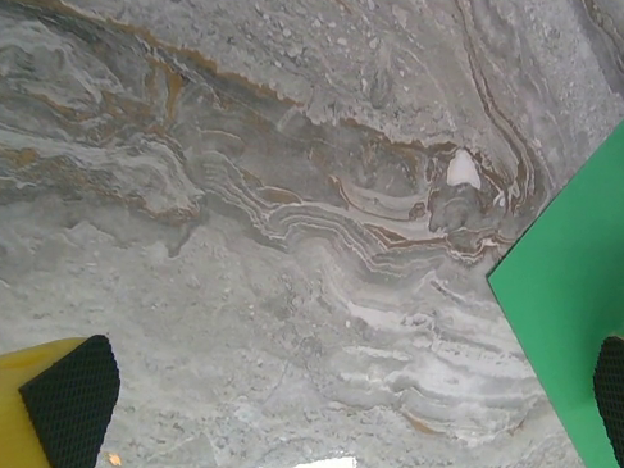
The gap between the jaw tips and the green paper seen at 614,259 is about 25.6 centimeters.
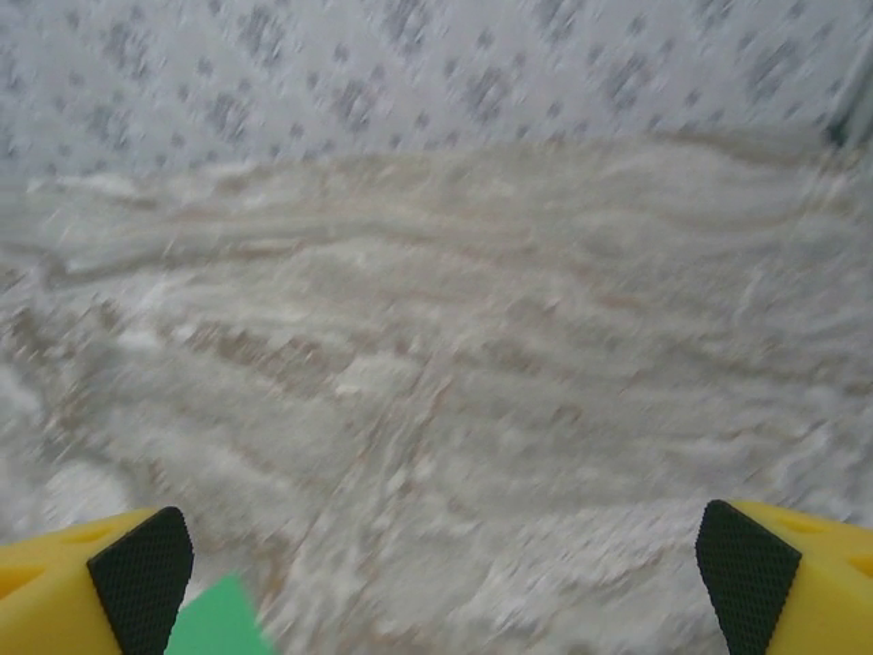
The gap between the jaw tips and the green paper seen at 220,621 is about 22.7 centimeters.
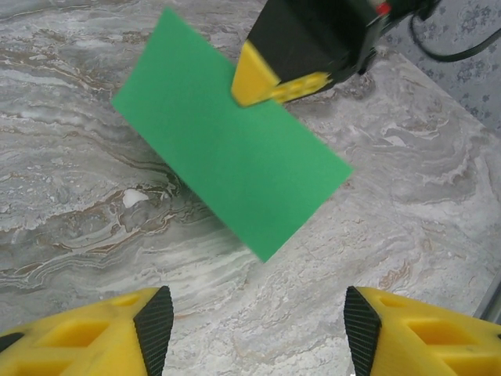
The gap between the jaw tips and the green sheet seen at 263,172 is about 13.1 centimeters.
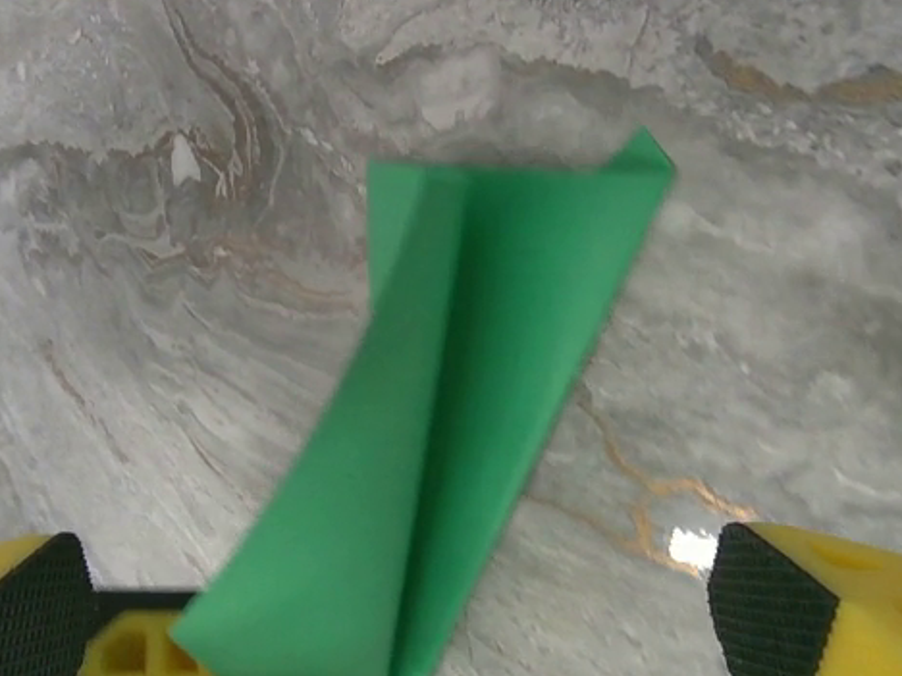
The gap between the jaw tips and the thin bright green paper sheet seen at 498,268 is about 7.8 centimeters.
